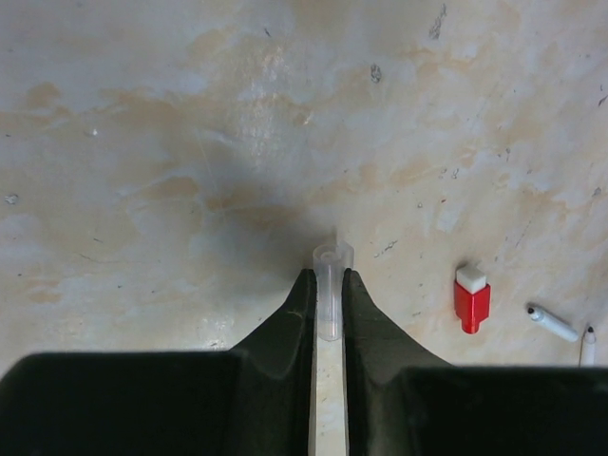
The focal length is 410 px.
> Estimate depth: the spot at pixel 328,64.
approximately 11.7 cm
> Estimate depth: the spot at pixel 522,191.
approximately 18.4 cm
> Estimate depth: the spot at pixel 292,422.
approximately 5.4 cm
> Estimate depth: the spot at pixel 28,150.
approximately 9.8 cm
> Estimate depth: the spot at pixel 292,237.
approximately 14.1 cm
